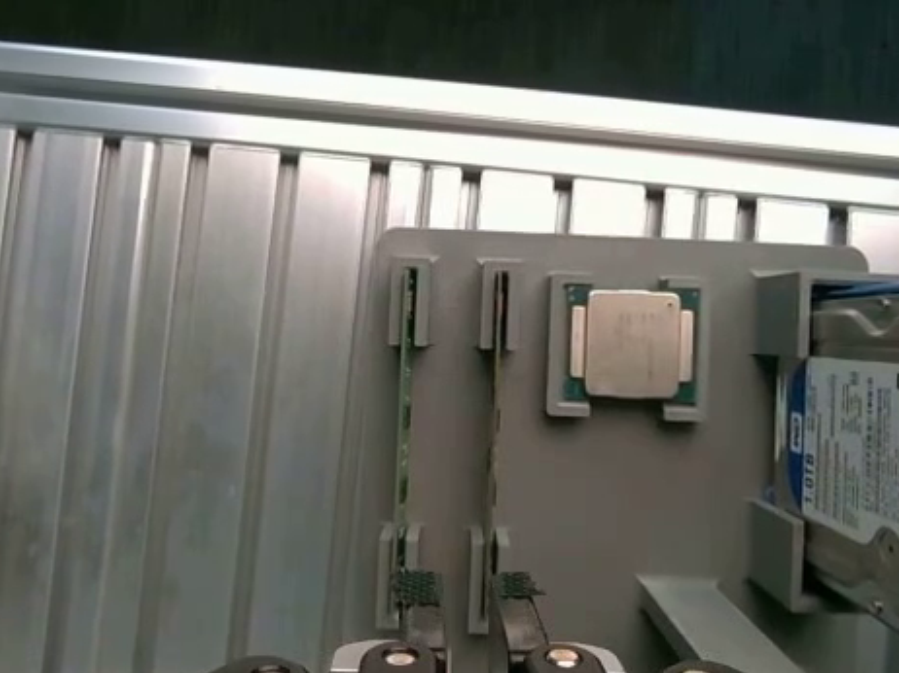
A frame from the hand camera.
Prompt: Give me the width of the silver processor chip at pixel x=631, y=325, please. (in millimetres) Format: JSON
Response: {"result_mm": 37}

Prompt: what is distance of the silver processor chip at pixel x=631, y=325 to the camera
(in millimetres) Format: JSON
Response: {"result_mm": 308}

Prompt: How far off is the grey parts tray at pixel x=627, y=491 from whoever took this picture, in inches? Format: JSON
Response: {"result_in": 12.5}

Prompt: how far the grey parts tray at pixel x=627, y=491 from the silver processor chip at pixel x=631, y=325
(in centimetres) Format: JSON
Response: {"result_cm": 7.0}

